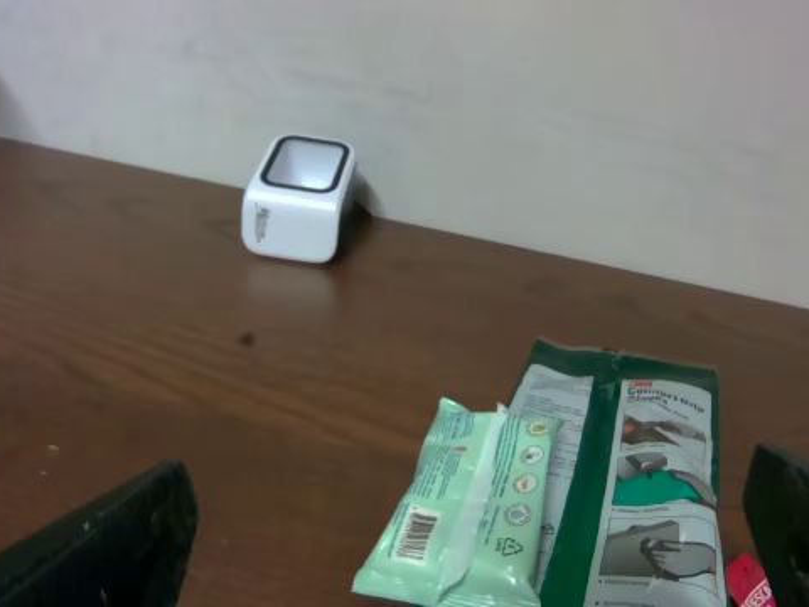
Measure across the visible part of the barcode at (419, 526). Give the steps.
True size ≈ 2.4 cm
Opposite edges: (409, 559), (425, 509)
Size in pixels = sqrt((425 - 409)^2 + (559 - 509)^2) = 52 px
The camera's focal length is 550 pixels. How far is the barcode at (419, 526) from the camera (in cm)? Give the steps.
Distance from the camera = focal length * true size / size in pixels = 550 * 2.4 / 52 = 25.4 cm
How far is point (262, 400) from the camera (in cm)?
35.3
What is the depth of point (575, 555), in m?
0.255
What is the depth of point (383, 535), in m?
0.260
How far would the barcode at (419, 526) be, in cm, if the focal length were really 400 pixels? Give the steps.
Distance from the camera = focal length * true size / size in pixels = 400 * 2.4 / 52 = 18.5 cm
